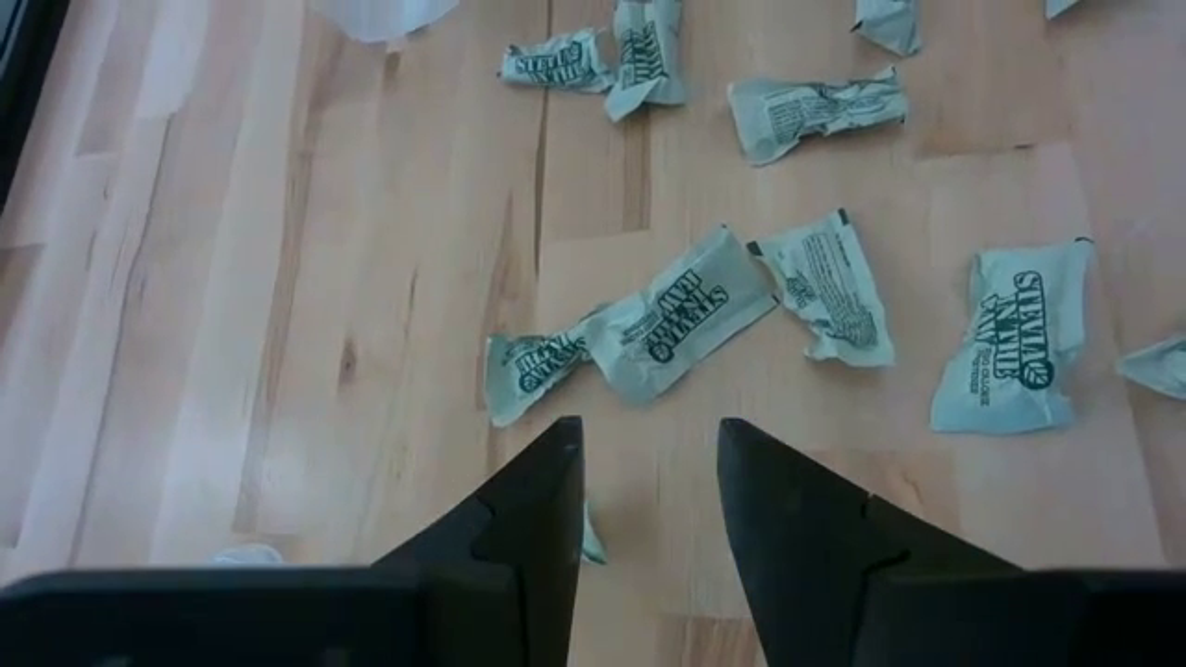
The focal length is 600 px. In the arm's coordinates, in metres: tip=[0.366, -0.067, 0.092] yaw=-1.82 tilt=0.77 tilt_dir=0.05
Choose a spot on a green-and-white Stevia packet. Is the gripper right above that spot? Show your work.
Green-and-white Stevia packet: at (997, 397)
Where the gripper would land: (709, 496)
Gap right in the picture ≈ 0.080 m
Gap up in the picture ≈ 0.020 m
Picture right, in the arm's axes = (cos(yaw), sin(yaw)) = (cos(-1.82), sin(-1.82)) = (-0.247, -0.969)
Picture up, in the arm's axes = (-sin(yaw), cos(yaw)) = (0.969, -0.247)
Move = gap right * picture right + gap up * picture up = 0.080 * (-0.247, -0.969) + 0.020 * (0.969, -0.247) = (0.000, -0.082) m
Target = tip + move = (0.366, -0.067) + (0.000, -0.082) = (0.366, -0.149) m
Distance to move = sqrt(0.000^2 + (-0.082)^2) = 0.082 m
Lined up (within 0.02 m)? 0.082 >= 0.02, so no
